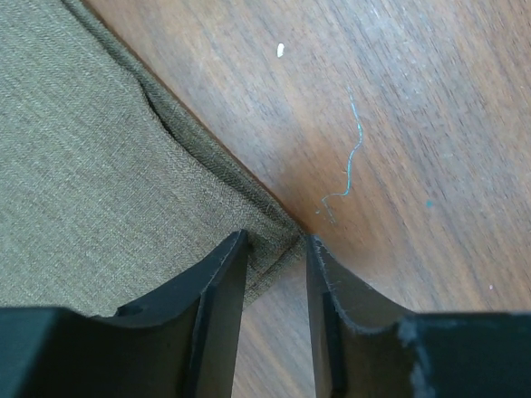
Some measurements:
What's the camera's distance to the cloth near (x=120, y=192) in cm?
16.8
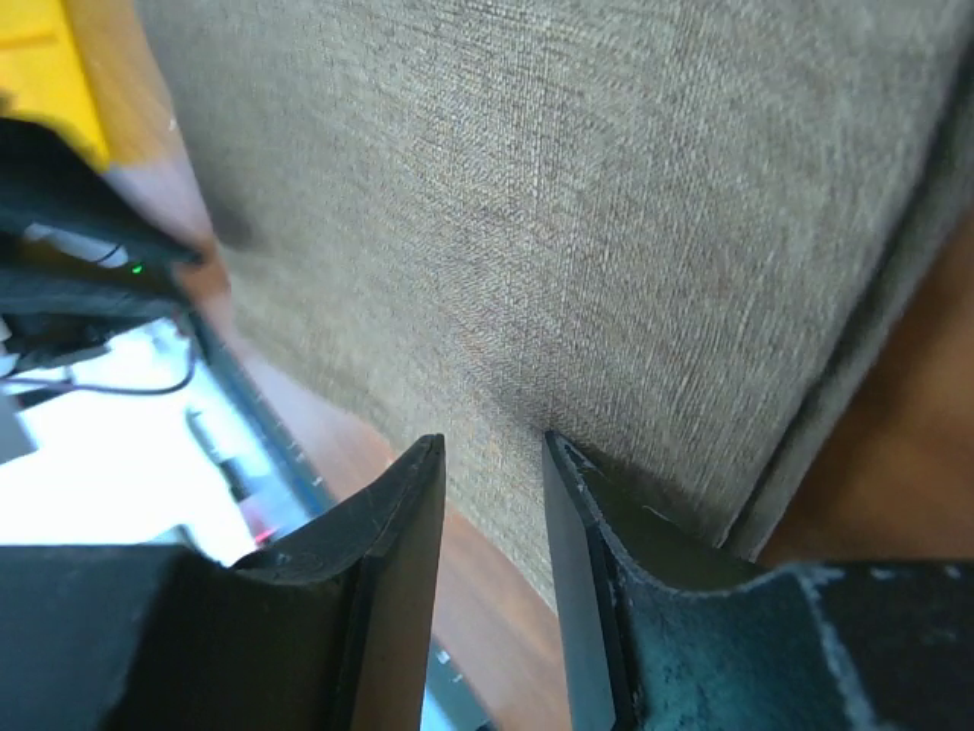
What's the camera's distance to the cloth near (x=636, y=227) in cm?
10.0
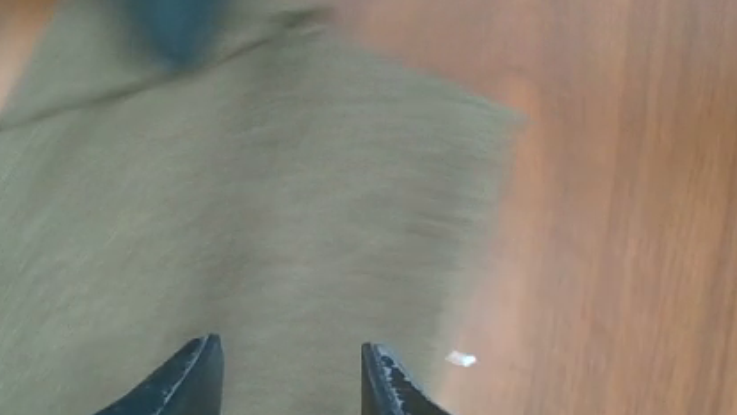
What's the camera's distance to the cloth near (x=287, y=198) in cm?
23.5
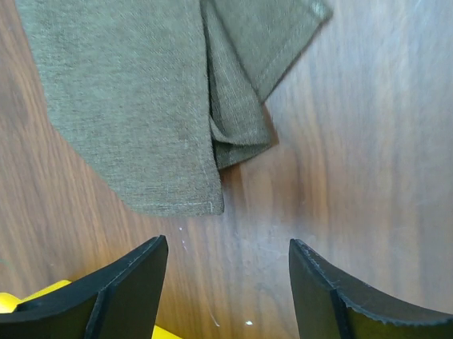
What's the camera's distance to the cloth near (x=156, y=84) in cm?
19.1
